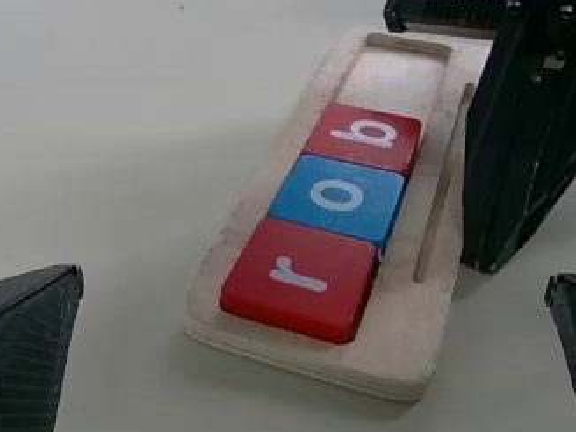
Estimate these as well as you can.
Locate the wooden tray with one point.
(383, 362)
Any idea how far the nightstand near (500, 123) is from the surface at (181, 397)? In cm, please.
I don't see the nightstand anywhere in the frame.
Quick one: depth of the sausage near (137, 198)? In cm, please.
I'd need a view that shows the sausage, and this one doesn't.
